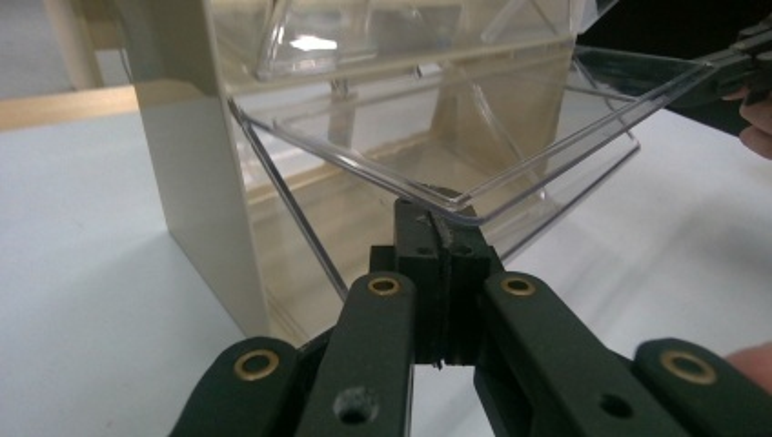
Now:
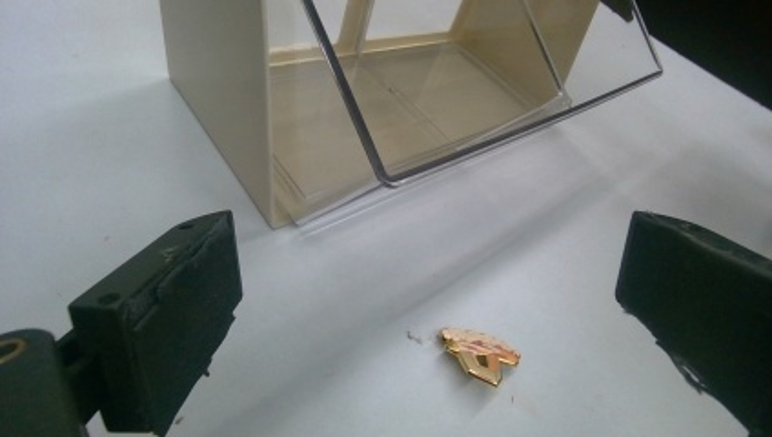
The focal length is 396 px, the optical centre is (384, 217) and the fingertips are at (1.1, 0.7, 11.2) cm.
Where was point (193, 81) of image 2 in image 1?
[188, 228]
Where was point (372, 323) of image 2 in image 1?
out of view
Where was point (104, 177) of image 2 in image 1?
[107, 351]
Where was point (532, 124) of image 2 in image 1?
[528, 236]
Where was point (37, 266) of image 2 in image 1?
out of view
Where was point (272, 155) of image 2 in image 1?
[267, 296]
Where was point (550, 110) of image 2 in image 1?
[539, 214]
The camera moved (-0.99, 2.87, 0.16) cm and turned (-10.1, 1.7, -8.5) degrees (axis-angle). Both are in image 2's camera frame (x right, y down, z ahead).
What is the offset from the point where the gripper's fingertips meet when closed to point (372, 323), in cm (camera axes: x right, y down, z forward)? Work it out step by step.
Same point in image 1: out of view, so can't triangulate
Estimated depth ≈ 17.9 cm
Right of the camera = (x − centre x) × depth ÷ focal length = (372 − 384) × 17.9 ÷ 396 = -0.5 cm
Down from the camera = (y − centre y) × depth ÷ focal length = (323 − 217) × 17.9 ÷ 396 = 4.8 cm
Offset = (right, down, depth) − fingertips = (-0.5, 4.8, 17.9) − (1.1, 0.7, 11.2) = (-1.6, 4.1, 6.7) cm
If I closed now, would that point be between the fingertips? no
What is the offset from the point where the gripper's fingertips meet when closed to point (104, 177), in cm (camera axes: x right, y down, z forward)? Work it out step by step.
Same point in image 1: (107, 351)
Lens distortion: small
Without the rotation = (107, 351) rotated by (10.1, -1.7, 8.5) degrees = (87, 237)
Disparity in y = 237 − 177 = 60 px
Pixels from centre = 237 − 217 = 20 px
Depth = (focal length × move down − pixels from centre × move ahead) ÷ disparity = (396 × 2.87 − 20 × 0.16) ÷ 60 = (1136.52 − 3.2) ÷ 60 = 1133.32 ÷ 60 = 18.9 cm
Right of the camera ≈ -13.5 cm
Down from the camera ≈ -2.0 cm
Offset = (right, down, depth) − fingertips = (-13.5, -2.0, 18.9) − (1.1, 0.7, 11.2) = (-14.6, -2.7, 7.7) cm
If I closed now, would that point be between the fingertips? no
